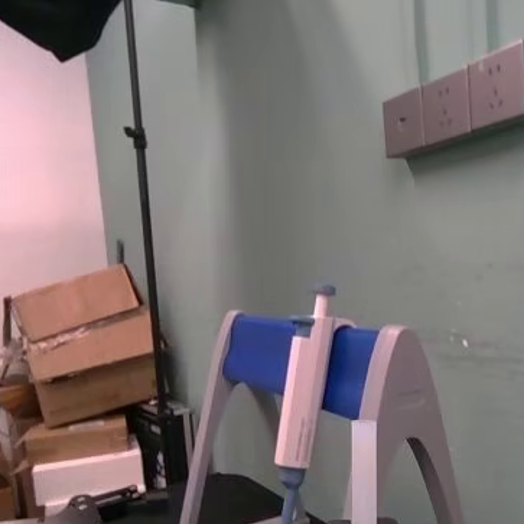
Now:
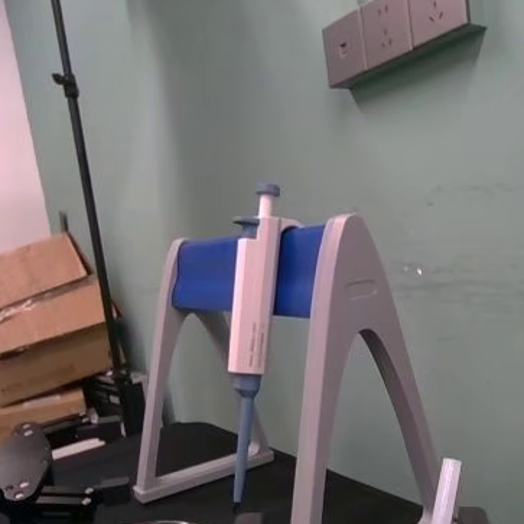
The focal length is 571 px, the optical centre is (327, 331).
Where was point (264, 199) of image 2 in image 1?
[320, 299]
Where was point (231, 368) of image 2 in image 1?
[277, 461]
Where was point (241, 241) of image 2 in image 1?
[296, 339]
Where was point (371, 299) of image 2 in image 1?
[418, 408]
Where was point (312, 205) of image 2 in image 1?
[360, 270]
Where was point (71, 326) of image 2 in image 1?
[120, 356]
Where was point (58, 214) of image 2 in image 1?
[116, 242]
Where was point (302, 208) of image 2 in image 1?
[352, 267]
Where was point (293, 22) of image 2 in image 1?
[355, 90]
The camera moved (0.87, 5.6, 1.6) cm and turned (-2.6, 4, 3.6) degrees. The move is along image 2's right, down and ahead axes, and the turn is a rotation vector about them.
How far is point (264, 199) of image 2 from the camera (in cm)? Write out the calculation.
Match in image 1: (320, 299)
Lens distortion: small
Without the rotation = (320, 299) rotated by (2.6, -4, -3.6) degrees = (277, 275)
Disparity in y = 275 - 199 = 76 px
Pixels from centre = 275 - 331 = -56 px
Depth = (focal length * move down - pixels from centre * move ahead) / disparity = (571 * 5.6 - (-56) * 1.6) / 76 = (3197.6 - (-89.6)) / 76 = 3287.2 / 76 = 43.3 cm
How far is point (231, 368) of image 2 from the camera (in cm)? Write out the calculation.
Match in image 1: (277, 461)
Lens distortion: small
Without the rotation = (277, 461) rotated by (2.6, -4, -3.6) degrees = (245, 439)
Disparity in y = 439 - 368 = 71 px
Pixels from centre = 439 - 331 = 108 px
Depth = (focal length * move down - pixels from centre * move ahead) / disparity = (571 * 5.6 - 108 * 1.6) / 71 = (3197.6 - 172.8) / 71 = 3024.8 / 71 = 42.6 cm
